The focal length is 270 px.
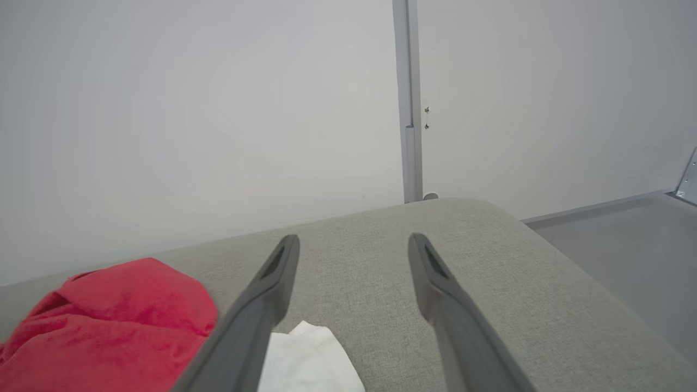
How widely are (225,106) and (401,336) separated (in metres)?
0.51

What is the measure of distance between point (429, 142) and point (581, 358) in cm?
56.1

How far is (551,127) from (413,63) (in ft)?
1.56

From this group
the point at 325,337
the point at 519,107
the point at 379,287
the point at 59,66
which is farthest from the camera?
the point at 519,107

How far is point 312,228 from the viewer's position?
465mm

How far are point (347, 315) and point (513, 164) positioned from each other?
28.96 inches

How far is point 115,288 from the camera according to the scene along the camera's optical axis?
0.28 m

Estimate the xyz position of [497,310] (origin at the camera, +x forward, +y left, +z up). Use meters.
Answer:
(0.279, -0.158, -0.120)

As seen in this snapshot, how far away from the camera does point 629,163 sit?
0.88m

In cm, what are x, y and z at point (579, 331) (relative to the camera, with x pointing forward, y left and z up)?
(24.8, -22.2, -13.0)

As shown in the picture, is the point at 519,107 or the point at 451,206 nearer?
the point at 451,206

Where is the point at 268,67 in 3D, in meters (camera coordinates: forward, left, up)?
(0.525, 0.151, 0.249)

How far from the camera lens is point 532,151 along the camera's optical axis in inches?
30.88

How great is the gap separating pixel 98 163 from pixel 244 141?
29.4 centimetres

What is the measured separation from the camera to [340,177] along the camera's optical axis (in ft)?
2.10

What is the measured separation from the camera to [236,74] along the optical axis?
520 mm

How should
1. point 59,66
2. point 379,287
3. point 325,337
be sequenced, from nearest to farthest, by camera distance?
point 325,337 → point 379,287 → point 59,66

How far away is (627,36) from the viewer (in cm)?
68.8

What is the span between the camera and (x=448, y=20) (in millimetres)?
593

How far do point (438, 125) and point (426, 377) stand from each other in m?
0.60

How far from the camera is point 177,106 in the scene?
1.717 ft

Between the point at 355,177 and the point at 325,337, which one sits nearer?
the point at 325,337
